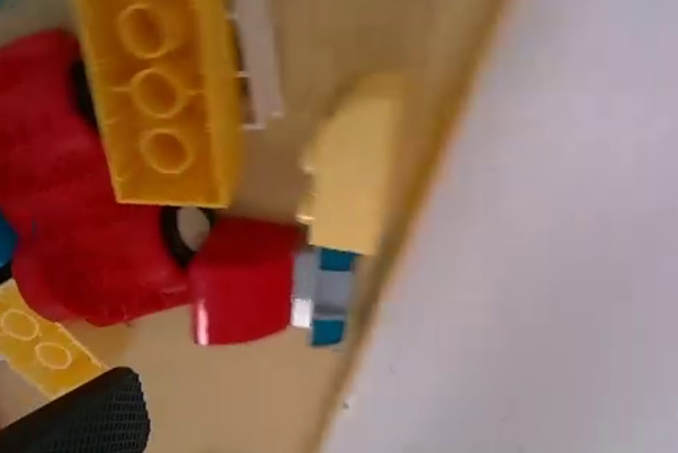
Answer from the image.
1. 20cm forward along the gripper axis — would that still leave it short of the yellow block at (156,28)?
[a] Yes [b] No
[b] No
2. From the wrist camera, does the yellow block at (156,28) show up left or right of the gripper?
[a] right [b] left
[b] left
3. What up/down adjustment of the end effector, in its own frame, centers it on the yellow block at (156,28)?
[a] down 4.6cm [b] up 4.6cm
[b] up 4.6cm
